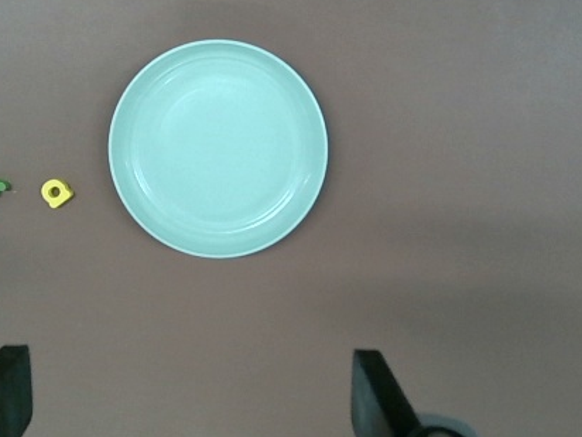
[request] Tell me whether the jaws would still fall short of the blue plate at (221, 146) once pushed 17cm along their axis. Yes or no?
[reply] yes
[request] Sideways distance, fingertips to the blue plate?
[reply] right by 0.4cm
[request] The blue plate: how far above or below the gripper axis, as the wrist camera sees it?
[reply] up by 3.4cm
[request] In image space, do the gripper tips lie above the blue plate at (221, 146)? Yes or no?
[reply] no
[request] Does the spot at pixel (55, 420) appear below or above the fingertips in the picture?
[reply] below
